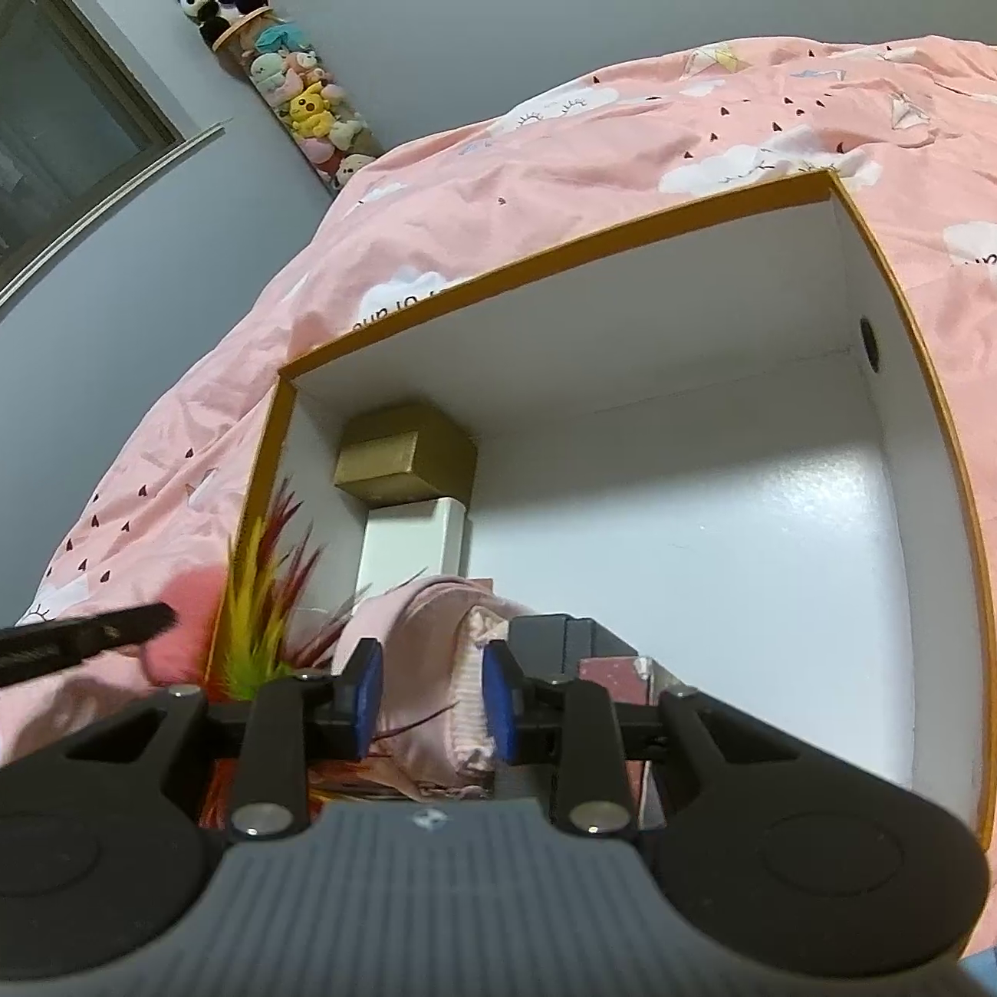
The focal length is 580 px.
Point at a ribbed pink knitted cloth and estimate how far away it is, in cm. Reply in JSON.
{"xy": [435, 683], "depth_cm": 20.0}
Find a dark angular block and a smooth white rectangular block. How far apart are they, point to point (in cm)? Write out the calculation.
Dark angular block: pixel (566, 637), depth ~ 19.6 cm
Smooth white rectangular block: pixel (416, 549), depth ~ 31.5 cm
Gap in the image plane ~ 6.1 cm
Depth gap = 31.5 - 19.6 = 11.9 cm
Distance = sqrt(gap in the image plane**2 + depth gap**2) = sqrt(6.1**2 + 11.9**2) = 13.4 cm
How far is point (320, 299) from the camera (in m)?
0.55
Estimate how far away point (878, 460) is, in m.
0.20
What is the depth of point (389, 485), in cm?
32.3
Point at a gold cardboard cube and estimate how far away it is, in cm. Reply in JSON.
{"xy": [405, 453], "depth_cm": 30.9}
